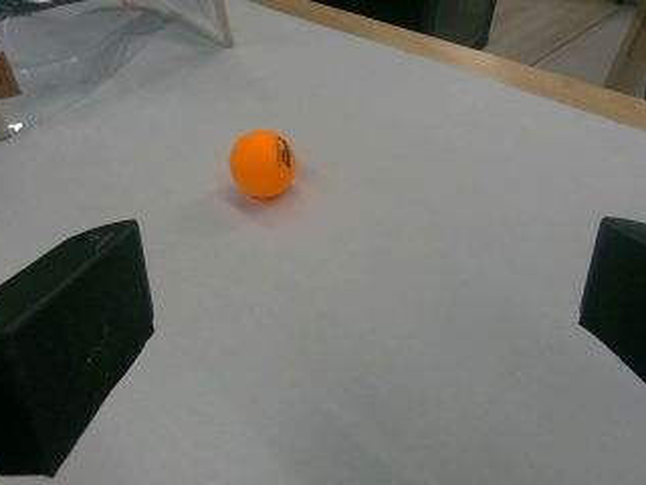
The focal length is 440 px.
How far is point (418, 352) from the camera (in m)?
0.20
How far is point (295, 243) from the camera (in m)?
0.25
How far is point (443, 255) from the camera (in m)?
0.24
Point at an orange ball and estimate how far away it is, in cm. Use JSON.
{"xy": [261, 152], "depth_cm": 25.1}
